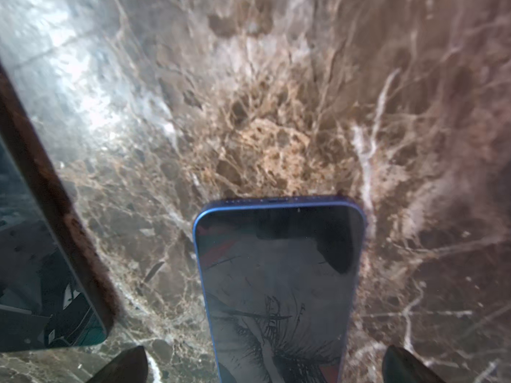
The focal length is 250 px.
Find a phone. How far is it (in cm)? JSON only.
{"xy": [277, 249], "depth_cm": 10.9}
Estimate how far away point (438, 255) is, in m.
0.117
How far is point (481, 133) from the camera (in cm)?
9.1
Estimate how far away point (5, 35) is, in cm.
7.5
